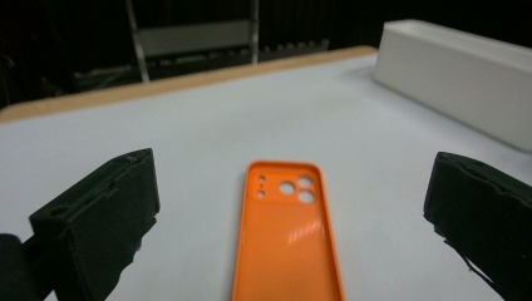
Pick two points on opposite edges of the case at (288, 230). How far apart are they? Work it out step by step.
True size ~ 7.7 cm
Edge pixels: (239, 230), (331, 230)
Size in pixels = 331 - 239 = 92 px
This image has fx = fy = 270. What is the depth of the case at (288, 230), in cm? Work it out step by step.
Distance = focal length * true size / size in pixels = 270 * 7.7 / 92 = 22.6 cm
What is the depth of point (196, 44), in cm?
172.1
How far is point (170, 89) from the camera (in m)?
0.462
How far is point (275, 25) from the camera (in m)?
2.411
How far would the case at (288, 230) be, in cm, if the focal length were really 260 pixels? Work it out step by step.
Distance = focal length * true size / size in pixels = 260 * 7.7 / 92 = 21.8 cm
